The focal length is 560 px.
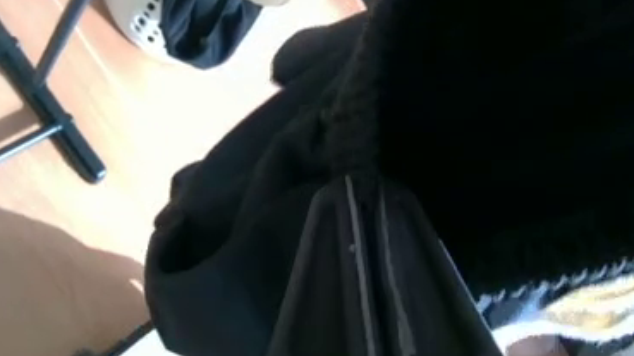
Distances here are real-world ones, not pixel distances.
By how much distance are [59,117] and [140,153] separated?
0.550 feet

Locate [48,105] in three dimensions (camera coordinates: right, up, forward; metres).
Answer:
(-0.486, 0.129, 1.033)

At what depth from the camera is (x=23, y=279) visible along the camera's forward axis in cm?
95.3

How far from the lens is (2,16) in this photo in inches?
41.65

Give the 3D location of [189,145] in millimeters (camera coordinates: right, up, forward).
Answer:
(-274, 68, 1221)

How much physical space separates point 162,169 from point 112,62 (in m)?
0.236

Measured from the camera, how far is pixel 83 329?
986 millimetres

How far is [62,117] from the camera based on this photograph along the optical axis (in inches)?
40.84

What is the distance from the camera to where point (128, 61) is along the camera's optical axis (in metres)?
1.186

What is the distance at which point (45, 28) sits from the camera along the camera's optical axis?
43.34 inches

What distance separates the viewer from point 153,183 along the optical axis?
1146 millimetres

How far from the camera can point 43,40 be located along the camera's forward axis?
1.092 m

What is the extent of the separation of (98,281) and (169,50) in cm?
43.6

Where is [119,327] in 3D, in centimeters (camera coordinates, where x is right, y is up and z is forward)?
(-36.6, -27.7, 102.1)

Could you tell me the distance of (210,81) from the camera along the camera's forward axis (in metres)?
1.300
